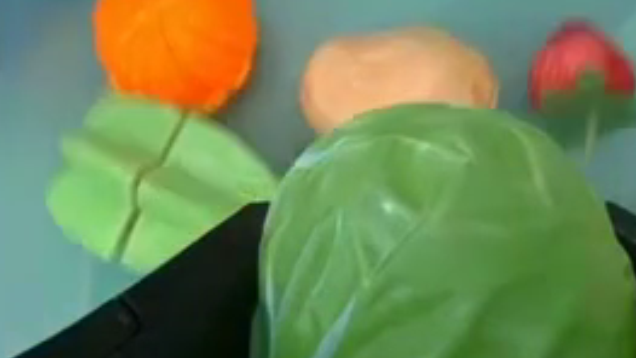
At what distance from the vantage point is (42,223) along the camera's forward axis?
241 mm

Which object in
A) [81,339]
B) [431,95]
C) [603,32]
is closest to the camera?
[81,339]

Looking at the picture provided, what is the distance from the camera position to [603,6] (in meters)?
0.246

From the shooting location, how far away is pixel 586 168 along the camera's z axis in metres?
0.244

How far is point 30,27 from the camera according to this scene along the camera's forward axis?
0.733ft

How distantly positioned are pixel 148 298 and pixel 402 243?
0.98 inches

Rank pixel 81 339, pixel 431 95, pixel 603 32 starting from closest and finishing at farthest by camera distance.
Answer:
pixel 81 339 → pixel 431 95 → pixel 603 32

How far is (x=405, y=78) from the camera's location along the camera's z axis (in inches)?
8.46

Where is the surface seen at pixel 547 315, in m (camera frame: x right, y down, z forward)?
(0.021, 0.013, 0.073)

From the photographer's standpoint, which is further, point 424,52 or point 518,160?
point 424,52

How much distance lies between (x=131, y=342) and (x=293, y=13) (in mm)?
206

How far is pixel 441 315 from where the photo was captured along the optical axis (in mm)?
72

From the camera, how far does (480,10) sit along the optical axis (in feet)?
0.827

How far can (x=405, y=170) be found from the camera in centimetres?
7.9

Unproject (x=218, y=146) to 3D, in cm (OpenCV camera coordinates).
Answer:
(-2.8, -1.0, 22.9)

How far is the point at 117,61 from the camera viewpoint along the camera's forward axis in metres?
0.235

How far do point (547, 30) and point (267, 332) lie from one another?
19.7 centimetres

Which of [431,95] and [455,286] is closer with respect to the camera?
[455,286]

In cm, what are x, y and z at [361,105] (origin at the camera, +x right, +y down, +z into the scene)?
(1.2, -2.1, 21.8)

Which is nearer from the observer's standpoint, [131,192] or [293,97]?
[131,192]

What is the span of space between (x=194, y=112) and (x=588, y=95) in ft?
0.385

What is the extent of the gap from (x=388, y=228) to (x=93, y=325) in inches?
1.10
